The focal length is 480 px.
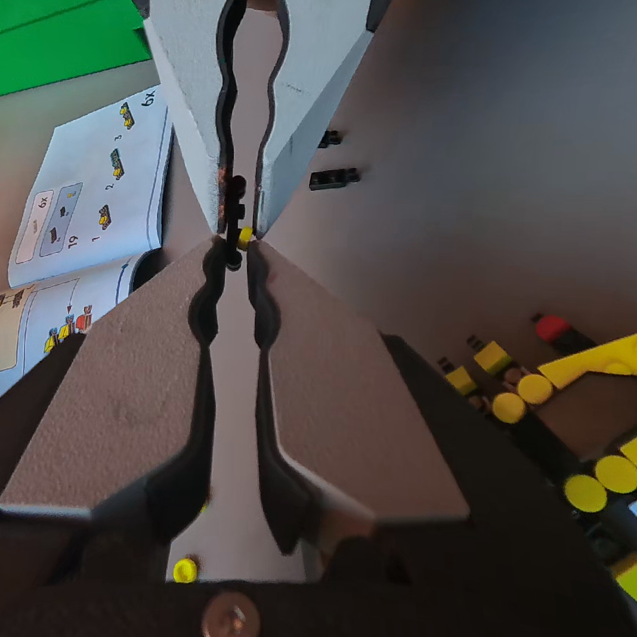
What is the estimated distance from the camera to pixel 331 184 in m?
0.21

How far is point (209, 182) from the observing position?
138mm

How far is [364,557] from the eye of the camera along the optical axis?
6.3 cm

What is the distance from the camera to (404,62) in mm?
236

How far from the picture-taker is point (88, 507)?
61 millimetres

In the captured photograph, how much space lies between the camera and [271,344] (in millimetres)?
104

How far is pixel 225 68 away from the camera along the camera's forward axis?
0.416ft

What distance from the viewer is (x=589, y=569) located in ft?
0.22
